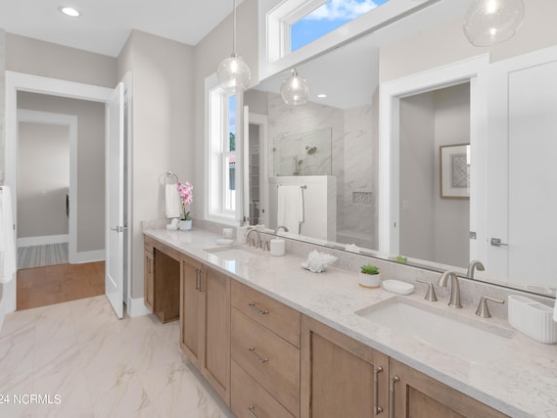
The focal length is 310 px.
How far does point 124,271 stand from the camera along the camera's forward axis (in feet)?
11.3

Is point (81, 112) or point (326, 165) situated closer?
point (326, 165)

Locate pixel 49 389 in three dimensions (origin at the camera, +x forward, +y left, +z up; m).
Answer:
(2.05, 1.47, -1.16)

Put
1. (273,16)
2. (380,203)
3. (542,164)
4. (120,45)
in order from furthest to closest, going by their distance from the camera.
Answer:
(120,45)
(273,16)
(380,203)
(542,164)

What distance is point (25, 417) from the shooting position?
5.93 ft

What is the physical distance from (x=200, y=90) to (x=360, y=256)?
2.71 meters

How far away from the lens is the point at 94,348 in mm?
2578

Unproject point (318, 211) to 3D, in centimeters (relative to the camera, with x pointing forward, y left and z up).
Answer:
(196, -26, -2)

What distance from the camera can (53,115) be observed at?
197 inches

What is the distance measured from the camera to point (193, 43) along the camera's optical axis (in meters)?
3.50

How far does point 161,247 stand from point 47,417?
131cm

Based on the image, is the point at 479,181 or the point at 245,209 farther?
the point at 245,209

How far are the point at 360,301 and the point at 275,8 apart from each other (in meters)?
2.18

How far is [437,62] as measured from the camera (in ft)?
4.29

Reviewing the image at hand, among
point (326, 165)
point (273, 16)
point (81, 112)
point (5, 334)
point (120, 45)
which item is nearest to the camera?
point (326, 165)

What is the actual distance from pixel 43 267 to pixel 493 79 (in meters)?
6.15

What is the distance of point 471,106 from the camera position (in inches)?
47.1

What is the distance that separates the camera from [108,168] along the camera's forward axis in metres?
3.60

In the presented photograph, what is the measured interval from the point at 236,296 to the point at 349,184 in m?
0.85

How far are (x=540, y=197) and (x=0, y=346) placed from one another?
370 centimetres

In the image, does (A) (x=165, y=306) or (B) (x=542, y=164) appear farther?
(A) (x=165, y=306)

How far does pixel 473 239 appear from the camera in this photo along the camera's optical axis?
1222mm

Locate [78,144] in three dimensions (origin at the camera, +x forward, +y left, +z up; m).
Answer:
(5.34, 3.35, 1.08)
